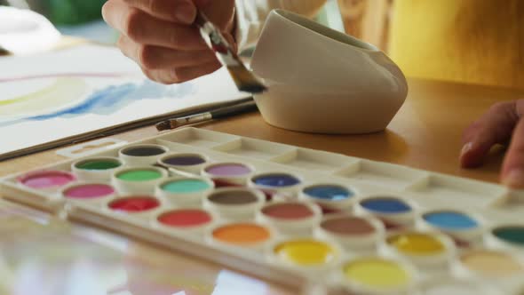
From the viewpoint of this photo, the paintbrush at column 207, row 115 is 63.8 centimetres away.
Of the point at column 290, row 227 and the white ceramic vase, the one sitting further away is the white ceramic vase.
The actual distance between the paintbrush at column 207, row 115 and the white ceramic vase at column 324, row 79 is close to 8.8 centimetres.
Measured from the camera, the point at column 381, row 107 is 60.6 centimetres away.
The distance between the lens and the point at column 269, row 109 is 62.4 centimetres.
